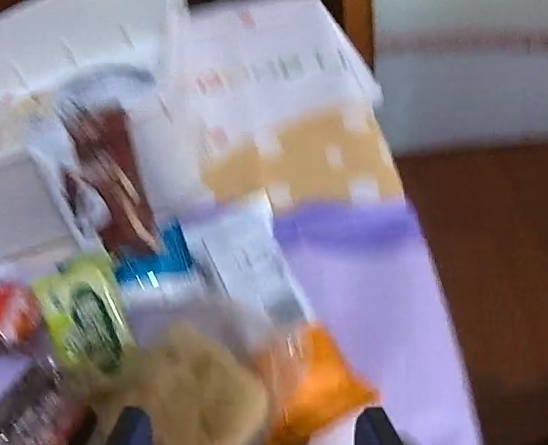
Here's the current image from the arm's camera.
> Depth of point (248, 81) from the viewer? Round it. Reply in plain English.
Point (248, 81) sits about 34 cm away.
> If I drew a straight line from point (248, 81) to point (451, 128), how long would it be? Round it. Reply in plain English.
It's about 90 cm.
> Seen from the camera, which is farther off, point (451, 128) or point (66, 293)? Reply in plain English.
I'd go with point (451, 128).
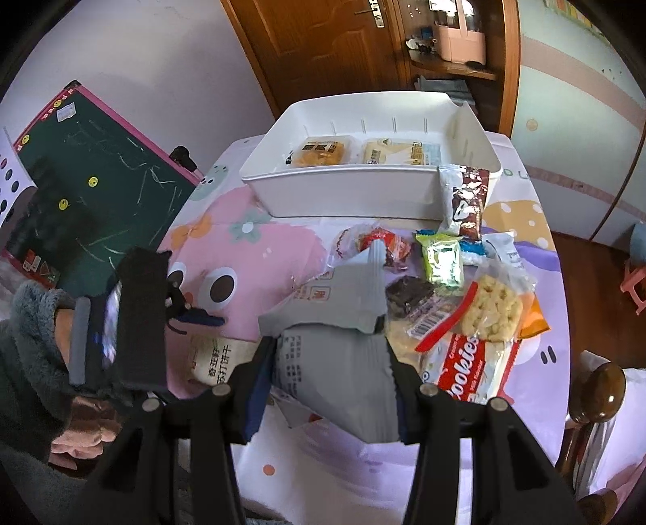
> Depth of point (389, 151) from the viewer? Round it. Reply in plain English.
Point (389, 151) sits about 32 cm away.
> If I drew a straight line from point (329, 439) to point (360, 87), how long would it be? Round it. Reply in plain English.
It's about 157 cm.
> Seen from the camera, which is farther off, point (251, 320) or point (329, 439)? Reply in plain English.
I'd go with point (251, 320).
